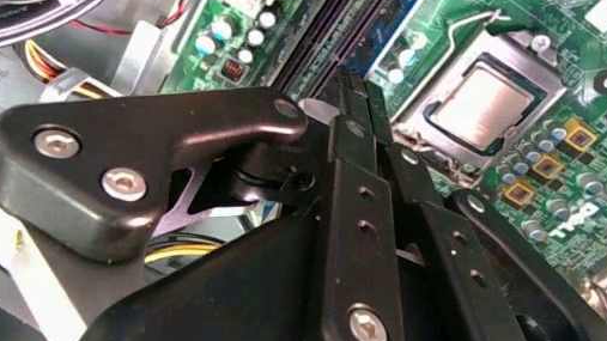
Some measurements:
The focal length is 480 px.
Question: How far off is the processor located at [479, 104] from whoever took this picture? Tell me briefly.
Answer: The processor located at [479, 104] appears at a camera distance of 19.7 centimetres.

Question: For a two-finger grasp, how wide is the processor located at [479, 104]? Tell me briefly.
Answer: The breadth of the processor located at [479, 104] is about 3.2 centimetres.

